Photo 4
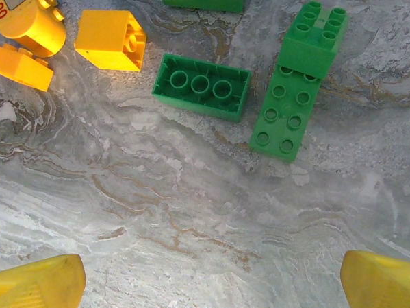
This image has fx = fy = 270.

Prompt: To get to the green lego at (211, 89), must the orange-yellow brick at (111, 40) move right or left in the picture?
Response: right

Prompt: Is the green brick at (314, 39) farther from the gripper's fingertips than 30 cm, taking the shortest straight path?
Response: no

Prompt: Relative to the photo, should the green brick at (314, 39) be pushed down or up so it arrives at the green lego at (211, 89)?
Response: down

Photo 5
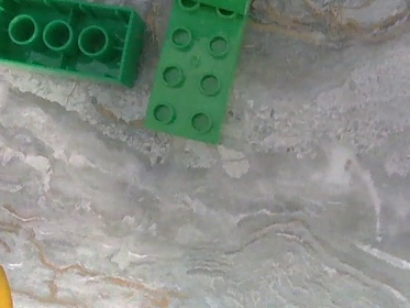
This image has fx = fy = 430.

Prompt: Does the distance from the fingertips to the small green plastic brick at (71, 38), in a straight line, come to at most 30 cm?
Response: yes

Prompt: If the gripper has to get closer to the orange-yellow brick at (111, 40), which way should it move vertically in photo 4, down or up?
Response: up

